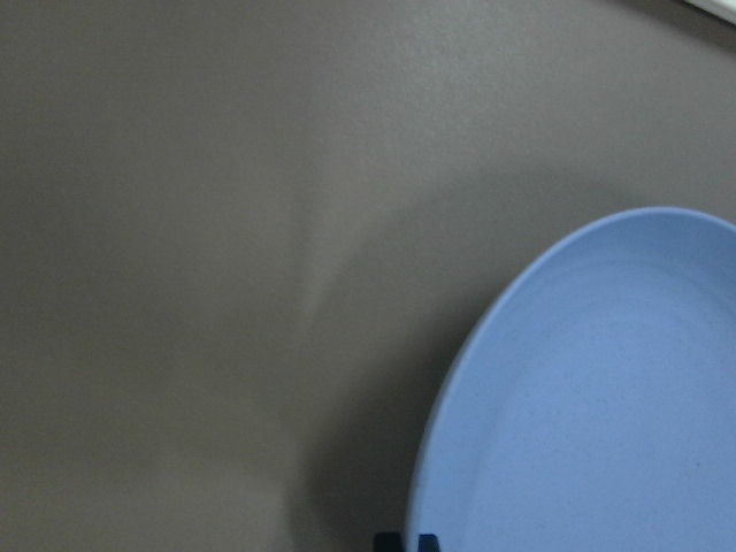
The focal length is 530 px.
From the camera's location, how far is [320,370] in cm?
18.7

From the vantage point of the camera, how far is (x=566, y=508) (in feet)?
0.64

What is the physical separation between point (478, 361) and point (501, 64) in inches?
4.86

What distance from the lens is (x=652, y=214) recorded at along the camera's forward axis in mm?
190

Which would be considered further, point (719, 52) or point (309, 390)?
point (719, 52)

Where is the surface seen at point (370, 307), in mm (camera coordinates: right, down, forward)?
(1, 10, 194)

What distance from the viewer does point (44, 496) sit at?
159 millimetres

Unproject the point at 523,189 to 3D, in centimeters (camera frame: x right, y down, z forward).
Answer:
(6.3, -3.6, 21.7)

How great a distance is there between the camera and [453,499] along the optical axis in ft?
0.56

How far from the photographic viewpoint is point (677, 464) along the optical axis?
0.22 meters

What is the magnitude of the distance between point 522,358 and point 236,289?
0.335 feet

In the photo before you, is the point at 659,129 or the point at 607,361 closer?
the point at 607,361

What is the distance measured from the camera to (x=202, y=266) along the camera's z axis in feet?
0.58

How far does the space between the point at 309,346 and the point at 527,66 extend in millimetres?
145

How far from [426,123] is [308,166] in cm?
5.0

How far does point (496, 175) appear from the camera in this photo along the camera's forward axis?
0.699 ft

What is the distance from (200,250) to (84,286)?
0.120 feet

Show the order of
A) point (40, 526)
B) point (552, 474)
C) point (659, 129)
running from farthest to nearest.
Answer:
point (659, 129) → point (552, 474) → point (40, 526)

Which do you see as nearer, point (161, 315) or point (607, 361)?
point (161, 315)

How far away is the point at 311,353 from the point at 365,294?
0.094 feet

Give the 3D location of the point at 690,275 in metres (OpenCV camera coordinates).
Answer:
(0.129, -0.002, 0.214)

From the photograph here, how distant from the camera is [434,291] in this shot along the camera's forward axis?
0.20 metres

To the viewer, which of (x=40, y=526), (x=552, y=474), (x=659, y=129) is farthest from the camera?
(x=659, y=129)
